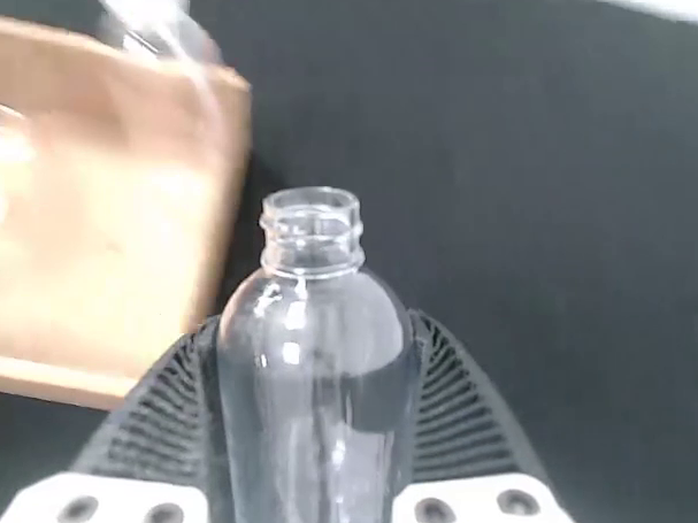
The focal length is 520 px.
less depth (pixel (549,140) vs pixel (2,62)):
Pixel (2,62).
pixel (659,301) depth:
29 cm.
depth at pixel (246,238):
28 cm.
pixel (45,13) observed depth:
33 cm.
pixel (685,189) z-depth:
33 cm.
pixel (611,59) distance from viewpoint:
38 cm.
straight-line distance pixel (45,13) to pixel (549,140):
34 cm.
